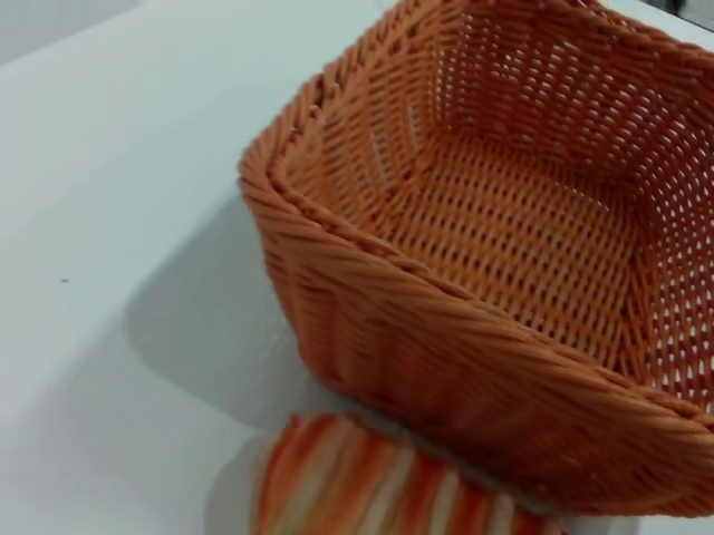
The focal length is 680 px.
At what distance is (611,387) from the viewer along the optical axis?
0.573 feet

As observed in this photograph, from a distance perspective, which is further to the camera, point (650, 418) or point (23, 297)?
point (23, 297)

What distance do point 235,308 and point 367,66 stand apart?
11.6 centimetres

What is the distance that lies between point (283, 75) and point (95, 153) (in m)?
0.147

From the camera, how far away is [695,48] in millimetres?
376

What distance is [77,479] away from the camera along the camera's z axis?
0.221 m

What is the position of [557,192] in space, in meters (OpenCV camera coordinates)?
(0.120, -0.045, 0.396)

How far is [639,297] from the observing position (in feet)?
1.115

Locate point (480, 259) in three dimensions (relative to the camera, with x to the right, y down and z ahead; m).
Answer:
(0.065, -0.006, 0.337)

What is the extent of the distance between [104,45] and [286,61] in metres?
0.112

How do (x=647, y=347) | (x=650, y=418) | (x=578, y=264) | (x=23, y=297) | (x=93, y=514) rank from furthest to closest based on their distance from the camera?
(x=578, y=264)
(x=647, y=347)
(x=23, y=297)
(x=93, y=514)
(x=650, y=418)

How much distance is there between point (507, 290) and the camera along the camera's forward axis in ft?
1.069

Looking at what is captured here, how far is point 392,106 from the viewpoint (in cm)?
32.7

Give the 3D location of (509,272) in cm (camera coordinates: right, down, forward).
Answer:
(7.9, 0.1, 33.6)

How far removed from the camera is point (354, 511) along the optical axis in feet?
0.659

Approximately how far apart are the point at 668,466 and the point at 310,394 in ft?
0.427

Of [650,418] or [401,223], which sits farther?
[401,223]

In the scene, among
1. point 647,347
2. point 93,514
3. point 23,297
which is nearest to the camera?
point 93,514

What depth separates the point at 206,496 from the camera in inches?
8.93

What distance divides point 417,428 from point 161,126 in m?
0.216

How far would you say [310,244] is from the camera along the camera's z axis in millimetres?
187

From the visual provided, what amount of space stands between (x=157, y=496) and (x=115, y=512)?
14 millimetres
